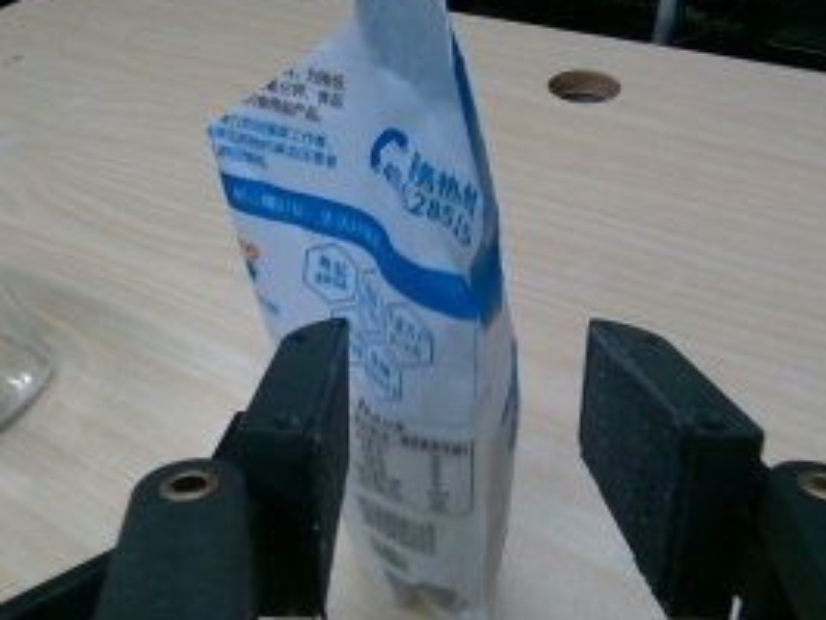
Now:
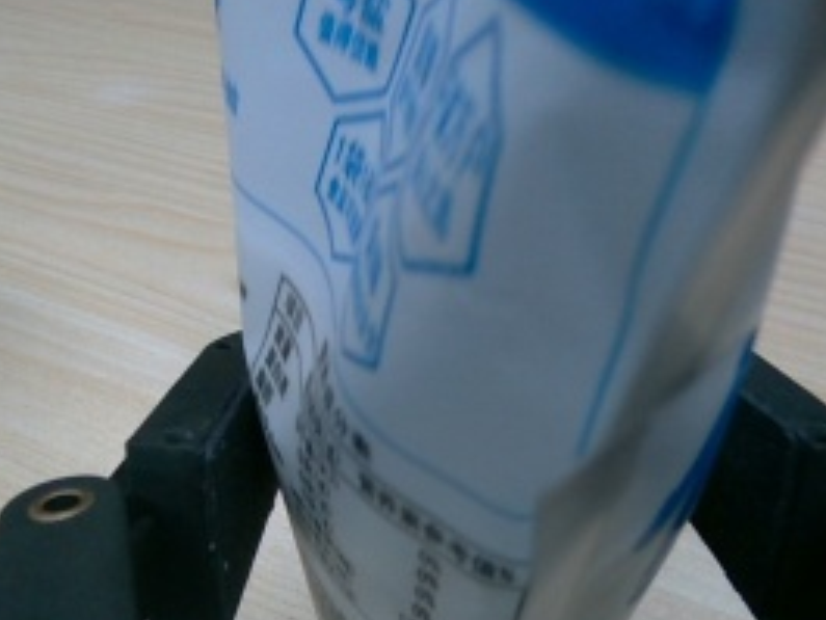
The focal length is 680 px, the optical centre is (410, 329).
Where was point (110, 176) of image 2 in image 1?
[211, 223]
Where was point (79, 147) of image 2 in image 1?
[190, 199]
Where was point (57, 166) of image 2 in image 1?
[174, 215]
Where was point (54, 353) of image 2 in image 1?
[167, 358]
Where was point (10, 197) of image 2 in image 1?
[142, 240]
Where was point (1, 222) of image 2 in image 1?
[135, 259]
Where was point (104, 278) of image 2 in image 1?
[202, 304]
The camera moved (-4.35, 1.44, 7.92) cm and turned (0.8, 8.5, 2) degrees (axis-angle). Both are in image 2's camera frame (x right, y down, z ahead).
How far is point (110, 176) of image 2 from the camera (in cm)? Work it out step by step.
Match in image 1: (211, 223)
Lens distortion: small
With the camera's turn undone = (211, 223) rotated by (-0.8, -8.5, -2) degrees = (92, 236)
Parallax in y = 236 - 176 = 60 px
Pixels from centre = 236 - 329 = -93 px
Depth = (focal length × move down - pixels from centre × move ahead) / parallax = (680 × 1.44 - (-93) × 7.92) / 60 = (979.2 - (-736.56)) / 60 = 1715.76 / 60 = 28.6 cm
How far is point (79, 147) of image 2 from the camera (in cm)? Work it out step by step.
Match in image 1: (190, 199)
Lens distortion: small
With the camera's turn undone = (190, 199) rotated by (-0.8, -8.5, -2) degrees = (68, 211)
Parallax in y = 211 - 147 = 64 px
Pixels from centre = 211 - 329 = -118 px
Depth = (focal length × move down - pixels from centre × move ahead) / parallax = (680 × 1.44 - (-118) × 7.92) / 64 = (979.2 - (-934.56)) / 64 = 1913.76 / 64 = 29.9 cm
